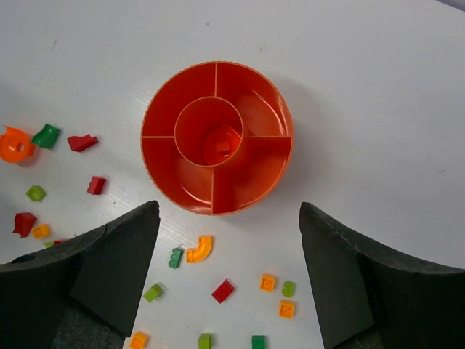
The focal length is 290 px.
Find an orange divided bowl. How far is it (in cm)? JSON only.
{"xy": [163, 163], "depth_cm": 30.5}
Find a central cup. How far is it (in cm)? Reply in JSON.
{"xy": [190, 125], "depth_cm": 27.7}
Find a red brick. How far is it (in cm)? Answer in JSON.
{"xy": [222, 145], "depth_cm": 32.3}
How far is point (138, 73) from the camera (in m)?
0.388
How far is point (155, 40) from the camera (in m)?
0.388
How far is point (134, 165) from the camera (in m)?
0.380
